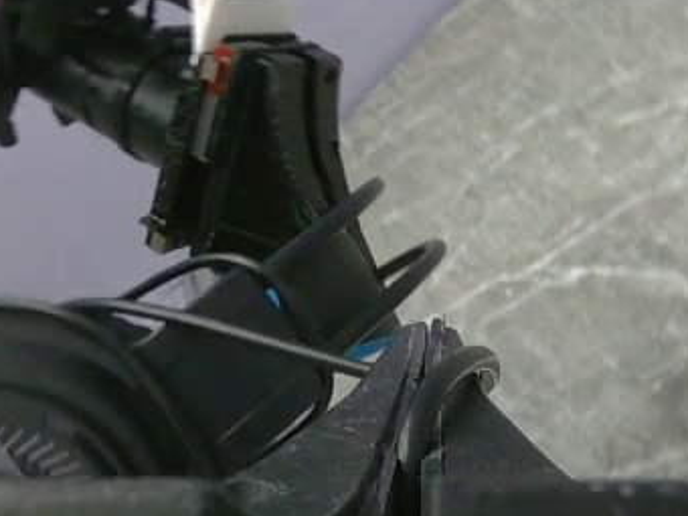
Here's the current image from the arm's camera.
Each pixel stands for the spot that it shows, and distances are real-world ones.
the point at (328, 77) to the point at (31, 258) straight line ... 613 millimeters
the point at (361, 166) to the point at (678, 154) straight line ... 351 millimeters
the point at (170, 173) to the point at (628, 81) straight line ... 405 millimeters
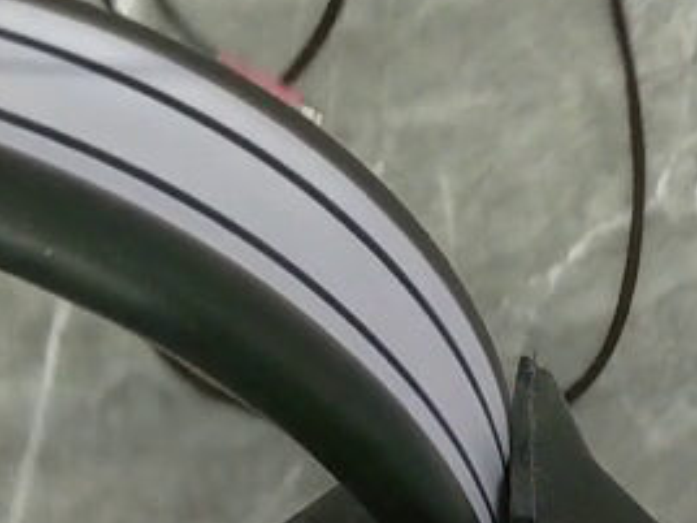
the point at (394, 48) to the point at (19, 349) straight line ... 162 millimeters
the point at (74, 113) to the point at (381, 381) straight line ... 31 millimeters
the point at (500, 29) to the point at (633, 232) straight line ... 90 millimeters
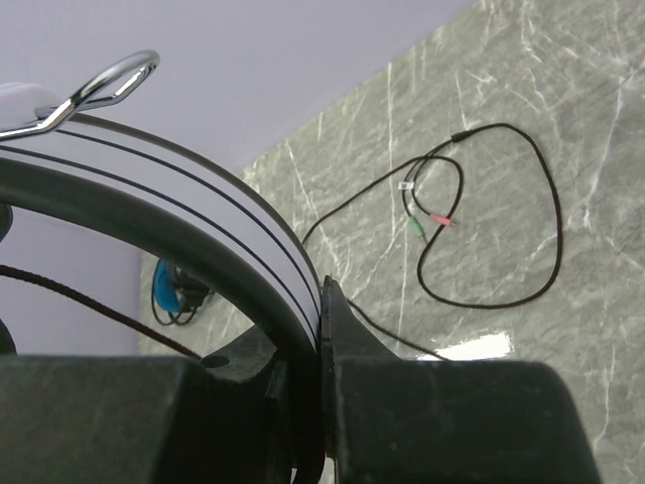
the point at (74, 317) to the point at (283, 192) straight line ... 555 millimeters
the point at (375, 164) to the point at (500, 437) straight line ... 614 millimeters
the point at (75, 241) to the point at (181, 57) straight line ... 580 millimeters
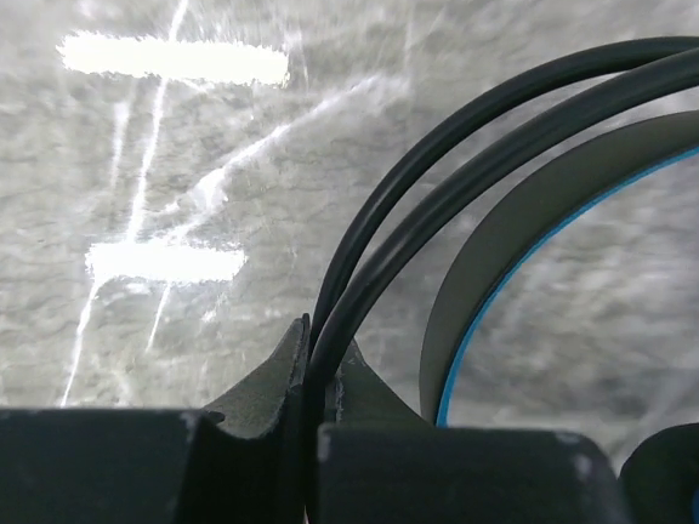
the point at (532, 195) to the point at (249, 130) straight line ... 120 millimeters
the point at (158, 17) to the point at (94, 280) straight line ... 111 millimeters
the point at (336, 437) to the point at (312, 184) straight line ... 176 millimeters
